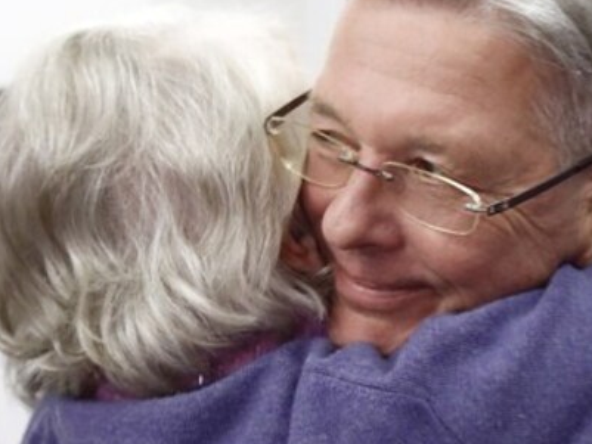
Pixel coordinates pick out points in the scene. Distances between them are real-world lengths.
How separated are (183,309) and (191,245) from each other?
0.17 feet

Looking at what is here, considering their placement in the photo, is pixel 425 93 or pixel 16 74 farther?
pixel 16 74

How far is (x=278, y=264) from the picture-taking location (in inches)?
32.5

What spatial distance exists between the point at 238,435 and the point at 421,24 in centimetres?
30

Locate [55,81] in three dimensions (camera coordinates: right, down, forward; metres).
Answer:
(-0.18, -0.11, 0.82)

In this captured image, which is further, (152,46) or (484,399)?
(152,46)

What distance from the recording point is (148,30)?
0.85m

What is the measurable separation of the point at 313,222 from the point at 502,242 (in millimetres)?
160

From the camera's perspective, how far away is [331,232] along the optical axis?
75cm

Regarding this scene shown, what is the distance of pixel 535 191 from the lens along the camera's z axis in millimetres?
721

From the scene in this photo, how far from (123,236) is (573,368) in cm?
35

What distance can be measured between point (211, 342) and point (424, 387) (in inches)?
7.5

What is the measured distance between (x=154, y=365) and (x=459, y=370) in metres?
0.24

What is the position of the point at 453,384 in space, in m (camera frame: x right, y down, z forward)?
(0.10, 0.10, 0.64)

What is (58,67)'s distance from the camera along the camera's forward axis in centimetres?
83

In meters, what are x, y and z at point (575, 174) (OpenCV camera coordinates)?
(0.19, -0.03, 0.73)

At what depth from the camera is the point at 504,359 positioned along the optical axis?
2.10 feet

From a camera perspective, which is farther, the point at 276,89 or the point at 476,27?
the point at 276,89

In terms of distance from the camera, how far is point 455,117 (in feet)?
2.28

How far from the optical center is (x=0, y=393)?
1352 mm

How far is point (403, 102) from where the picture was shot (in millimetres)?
705
